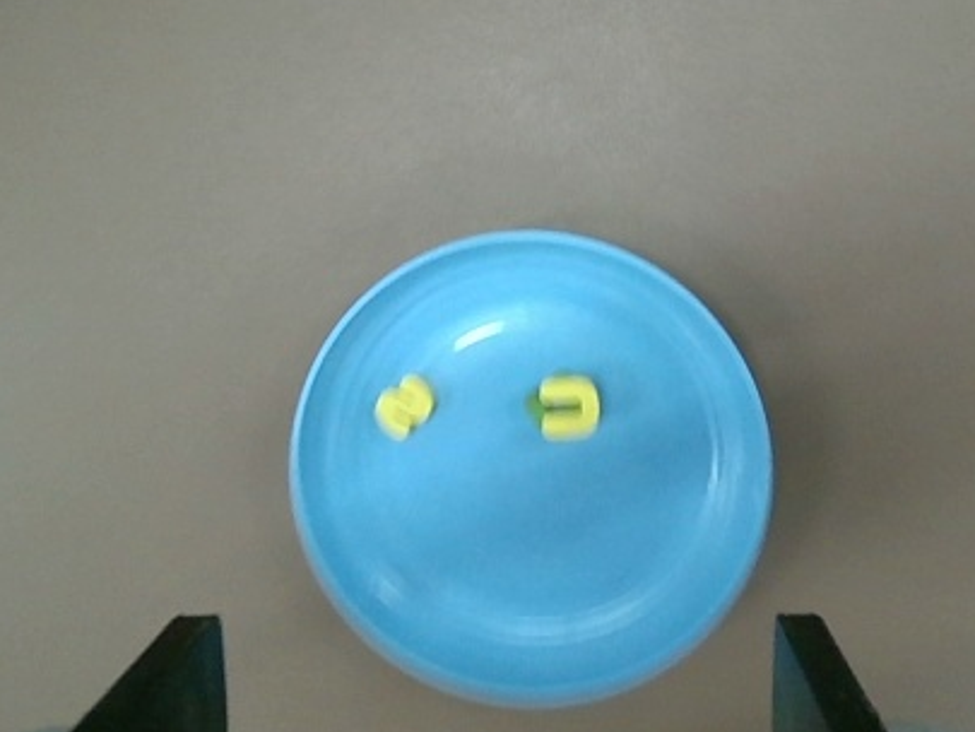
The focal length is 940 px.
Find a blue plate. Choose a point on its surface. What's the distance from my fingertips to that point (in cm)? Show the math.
Where the fingertips would meet: at (502, 633), depth ≈ 16.4 cm
Blue plate: at (530, 571), depth ≈ 40.6 cm
Forward = object depth - fingertip depth = 40.6 - 16.4 = 24.2 cm
Right of the fingertips ≈ -0.3 cm
Down from the fingertips ≈ 6.5 cm
Total distance = sqrt(forward^2 + right^2 + down^2) = sqrt(24.2^2 + (-0.3)^2 + 6.5^2) = 25.1 cm
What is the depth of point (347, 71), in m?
0.396
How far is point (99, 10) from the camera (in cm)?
39.7
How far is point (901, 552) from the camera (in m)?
0.405
